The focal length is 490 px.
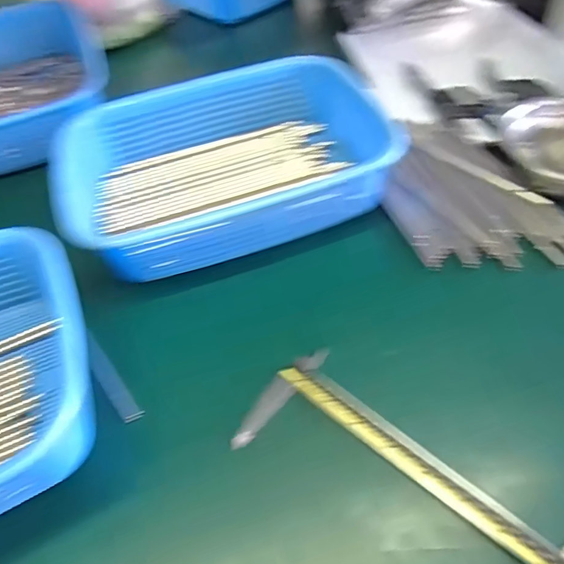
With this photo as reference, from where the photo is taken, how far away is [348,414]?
1.092 feet

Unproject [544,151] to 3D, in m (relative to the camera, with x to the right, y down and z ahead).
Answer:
(0.252, -0.126, 0.458)

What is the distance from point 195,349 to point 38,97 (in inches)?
15.69

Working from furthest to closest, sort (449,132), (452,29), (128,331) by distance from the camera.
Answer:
1. (452,29)
2. (449,132)
3. (128,331)

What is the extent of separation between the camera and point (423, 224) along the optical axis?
0.43 metres

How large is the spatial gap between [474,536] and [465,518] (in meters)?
0.01

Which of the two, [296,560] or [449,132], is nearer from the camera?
[296,560]

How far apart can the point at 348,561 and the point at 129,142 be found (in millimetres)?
403

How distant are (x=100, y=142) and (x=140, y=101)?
55 mm

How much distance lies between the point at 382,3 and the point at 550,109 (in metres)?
0.31

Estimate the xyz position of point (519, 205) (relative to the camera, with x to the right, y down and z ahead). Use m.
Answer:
(0.213, -0.068, 0.429)

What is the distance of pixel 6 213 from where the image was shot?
53.7 cm

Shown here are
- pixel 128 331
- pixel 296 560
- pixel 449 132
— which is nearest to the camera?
pixel 296 560

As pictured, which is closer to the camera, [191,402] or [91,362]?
[91,362]

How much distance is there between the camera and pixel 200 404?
453 mm

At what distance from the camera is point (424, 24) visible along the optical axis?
0.65 m

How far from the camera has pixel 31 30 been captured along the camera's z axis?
26.16 inches

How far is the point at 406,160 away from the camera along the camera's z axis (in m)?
0.47

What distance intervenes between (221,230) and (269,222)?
46 mm

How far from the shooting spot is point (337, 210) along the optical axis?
457 mm

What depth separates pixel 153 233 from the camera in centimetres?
41.7

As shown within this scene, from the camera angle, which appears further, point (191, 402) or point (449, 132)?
point (449, 132)

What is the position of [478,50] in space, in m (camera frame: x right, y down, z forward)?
(0.249, -0.293, 0.604)
